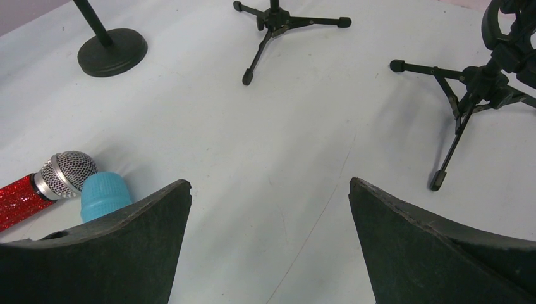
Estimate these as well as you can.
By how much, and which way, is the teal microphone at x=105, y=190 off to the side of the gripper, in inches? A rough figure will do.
Left: 6 in
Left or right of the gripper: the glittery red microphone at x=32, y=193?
Left
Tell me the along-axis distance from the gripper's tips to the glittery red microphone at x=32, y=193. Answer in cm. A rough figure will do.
6 cm
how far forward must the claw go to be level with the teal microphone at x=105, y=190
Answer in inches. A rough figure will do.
2 in
